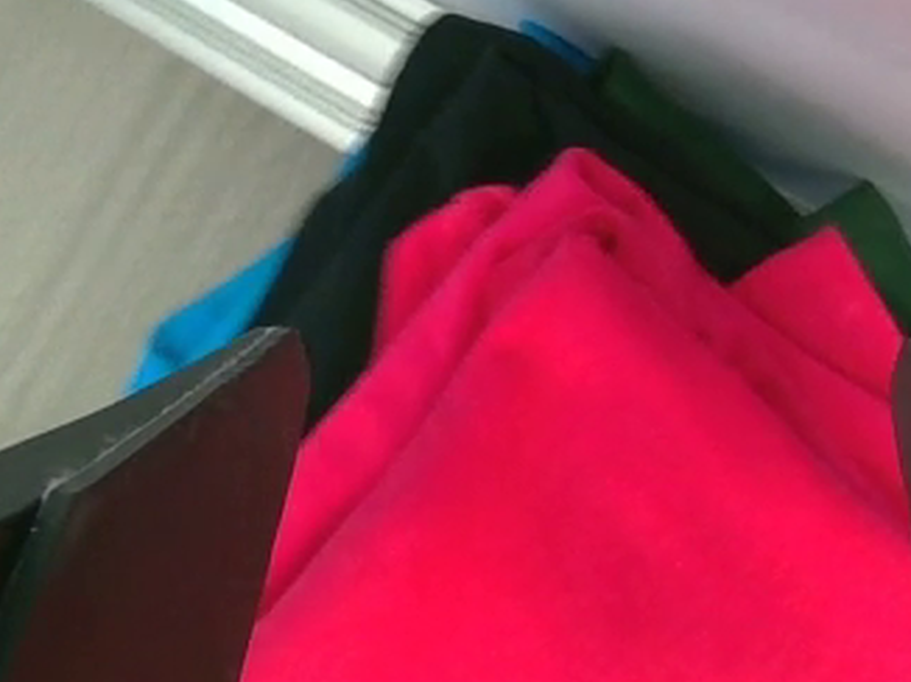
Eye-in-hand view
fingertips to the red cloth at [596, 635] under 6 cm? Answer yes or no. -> No
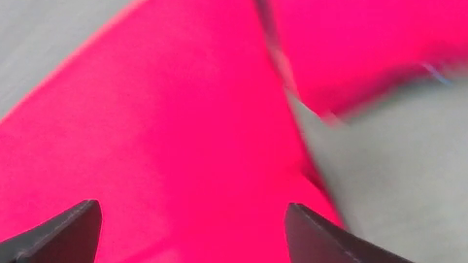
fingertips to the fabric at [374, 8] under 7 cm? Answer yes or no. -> No
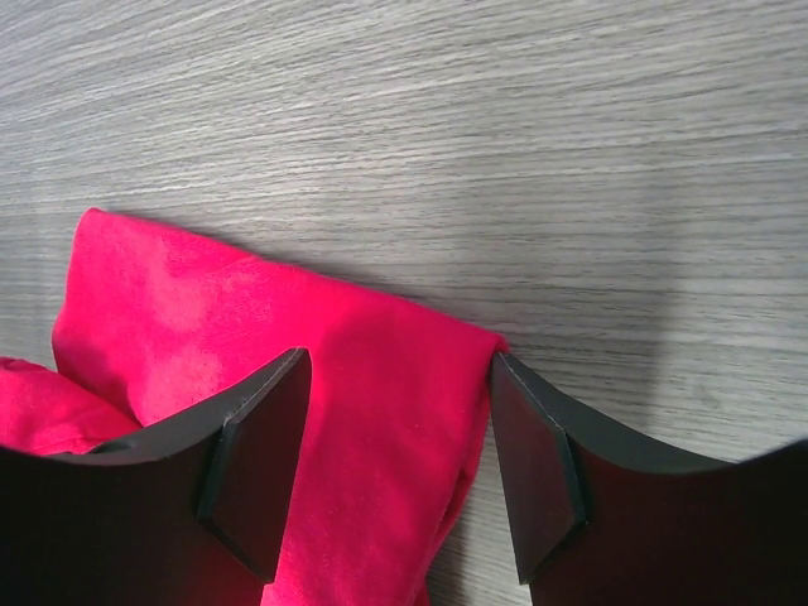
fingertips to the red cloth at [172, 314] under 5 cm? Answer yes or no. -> No
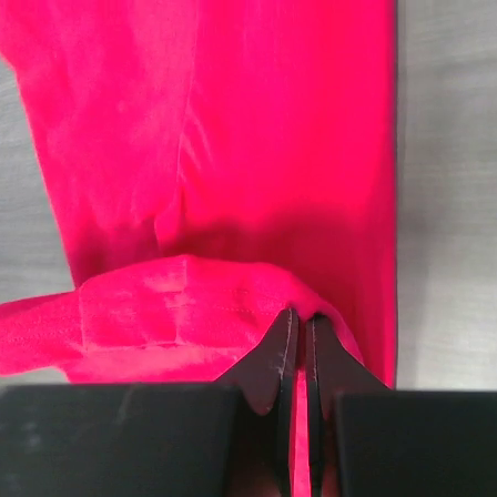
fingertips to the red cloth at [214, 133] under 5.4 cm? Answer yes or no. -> No
